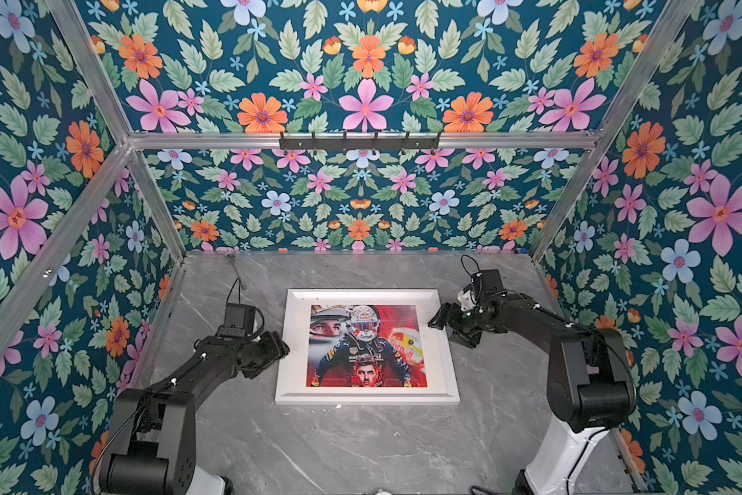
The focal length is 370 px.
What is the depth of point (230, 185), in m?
1.070
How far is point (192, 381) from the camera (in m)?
0.530
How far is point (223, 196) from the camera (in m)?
1.091
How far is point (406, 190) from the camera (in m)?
1.089
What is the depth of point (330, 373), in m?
0.946
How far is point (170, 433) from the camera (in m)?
0.449
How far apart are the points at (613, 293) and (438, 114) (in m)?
0.626
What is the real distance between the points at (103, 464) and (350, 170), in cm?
85.5
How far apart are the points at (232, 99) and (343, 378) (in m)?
0.720
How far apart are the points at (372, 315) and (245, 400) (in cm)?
40.8
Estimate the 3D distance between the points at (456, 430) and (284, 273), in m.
0.657
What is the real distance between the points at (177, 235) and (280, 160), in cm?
44.6
